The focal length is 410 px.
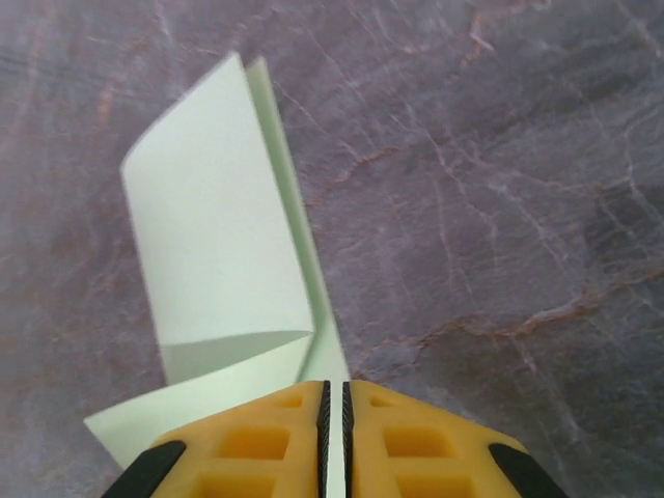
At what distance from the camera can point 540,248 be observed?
0.295 feet

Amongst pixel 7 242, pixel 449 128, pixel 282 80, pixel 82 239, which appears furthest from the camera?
pixel 7 242

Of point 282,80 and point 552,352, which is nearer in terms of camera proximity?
point 552,352

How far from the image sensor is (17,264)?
292mm

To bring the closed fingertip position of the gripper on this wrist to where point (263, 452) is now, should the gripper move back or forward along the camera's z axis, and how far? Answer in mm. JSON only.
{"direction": "back", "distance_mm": 23}

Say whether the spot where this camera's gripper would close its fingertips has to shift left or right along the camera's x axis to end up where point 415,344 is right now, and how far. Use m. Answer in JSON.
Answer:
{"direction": "right", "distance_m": 0.021}

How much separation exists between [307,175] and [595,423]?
9.8 centimetres

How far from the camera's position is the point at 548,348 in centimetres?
8.9

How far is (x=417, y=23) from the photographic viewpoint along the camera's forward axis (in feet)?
0.35

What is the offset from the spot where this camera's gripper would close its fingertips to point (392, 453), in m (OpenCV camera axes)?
(0.010, 0.001, -0.023)

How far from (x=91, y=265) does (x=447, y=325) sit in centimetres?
20.1

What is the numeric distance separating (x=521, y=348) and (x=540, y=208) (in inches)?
1.27

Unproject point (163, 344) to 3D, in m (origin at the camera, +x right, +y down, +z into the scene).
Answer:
(-0.077, 0.044, 0.180)

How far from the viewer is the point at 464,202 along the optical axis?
0.328ft

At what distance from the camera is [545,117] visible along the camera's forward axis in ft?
0.29

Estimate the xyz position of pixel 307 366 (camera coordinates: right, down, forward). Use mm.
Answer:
(-9, 39, 130)

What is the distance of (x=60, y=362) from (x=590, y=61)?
297 mm

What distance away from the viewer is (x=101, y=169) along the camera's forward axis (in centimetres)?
21.3

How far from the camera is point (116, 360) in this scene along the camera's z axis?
0.672ft

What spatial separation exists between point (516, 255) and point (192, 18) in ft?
0.51

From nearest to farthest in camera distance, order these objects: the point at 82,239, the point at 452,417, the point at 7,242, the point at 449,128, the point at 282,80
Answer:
the point at 452,417, the point at 449,128, the point at 282,80, the point at 82,239, the point at 7,242

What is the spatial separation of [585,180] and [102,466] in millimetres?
259

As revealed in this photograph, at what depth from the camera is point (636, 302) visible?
0.08 m

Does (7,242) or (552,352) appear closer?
(552,352)

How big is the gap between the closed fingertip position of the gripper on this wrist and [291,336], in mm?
44

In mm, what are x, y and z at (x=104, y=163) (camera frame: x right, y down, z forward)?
(-122, -43, 211)

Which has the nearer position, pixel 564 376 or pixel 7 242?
pixel 564 376
